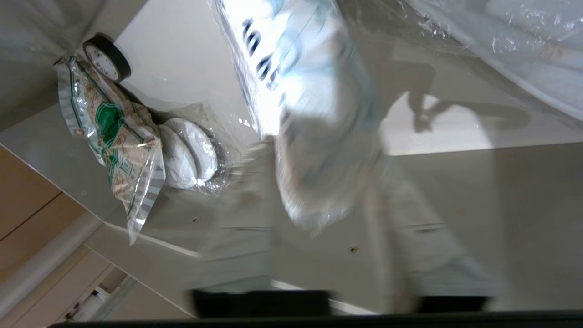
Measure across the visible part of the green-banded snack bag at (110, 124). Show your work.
Physical size ≈ 25.5 cm
Endpoints: (74, 56), (153, 203)
Size in pixels = √((153 - 74)² + (203 - 56)²) = 167 px
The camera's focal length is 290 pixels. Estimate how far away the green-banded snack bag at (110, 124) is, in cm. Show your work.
Distance from the camera = focal length × physical size / size in pixels = 290 × 25.5 / 167 = 44.3 cm
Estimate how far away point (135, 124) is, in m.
0.43
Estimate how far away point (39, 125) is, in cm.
60.1
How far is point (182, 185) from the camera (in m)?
0.50
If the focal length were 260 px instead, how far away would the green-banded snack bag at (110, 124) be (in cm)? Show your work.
Distance from the camera = focal length × physical size / size in pixels = 260 × 25.5 / 167 = 39.7 cm
